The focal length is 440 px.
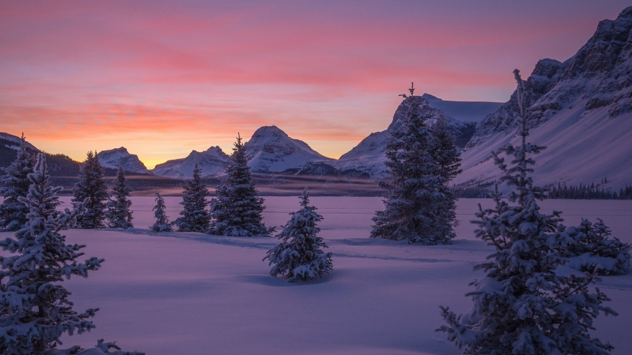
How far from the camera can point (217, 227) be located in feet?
105

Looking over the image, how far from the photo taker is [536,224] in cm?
574

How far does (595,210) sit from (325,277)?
6563 centimetres

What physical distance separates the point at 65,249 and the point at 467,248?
2189 cm

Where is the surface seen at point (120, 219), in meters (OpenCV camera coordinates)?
(-18.30, 3.93, 39.19)

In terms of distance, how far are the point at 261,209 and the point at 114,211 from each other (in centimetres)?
1602

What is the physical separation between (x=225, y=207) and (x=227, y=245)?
9449 millimetres

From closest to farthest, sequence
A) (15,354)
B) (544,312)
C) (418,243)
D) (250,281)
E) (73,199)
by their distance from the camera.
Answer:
(15,354) → (544,312) → (250,281) → (418,243) → (73,199)

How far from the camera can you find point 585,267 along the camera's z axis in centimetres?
1439

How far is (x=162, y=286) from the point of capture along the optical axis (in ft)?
37.3

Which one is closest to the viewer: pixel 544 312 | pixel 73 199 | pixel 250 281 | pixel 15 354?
pixel 15 354

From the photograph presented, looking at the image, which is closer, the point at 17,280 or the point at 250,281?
the point at 17,280

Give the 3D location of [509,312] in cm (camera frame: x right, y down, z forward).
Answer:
(233, 168, 570)

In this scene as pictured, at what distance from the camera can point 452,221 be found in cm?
4395

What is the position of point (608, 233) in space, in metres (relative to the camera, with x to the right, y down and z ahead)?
(9.22, 1.87, 15.52)

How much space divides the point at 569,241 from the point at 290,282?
8963mm

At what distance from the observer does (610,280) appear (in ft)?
44.9

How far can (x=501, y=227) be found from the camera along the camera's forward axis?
231 inches

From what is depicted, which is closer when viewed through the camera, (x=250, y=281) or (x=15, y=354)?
(x=15, y=354)

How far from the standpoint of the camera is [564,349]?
5.67 metres

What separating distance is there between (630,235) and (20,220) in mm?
37071

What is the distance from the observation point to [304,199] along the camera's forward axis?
14.5 m

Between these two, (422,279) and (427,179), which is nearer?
(422,279)
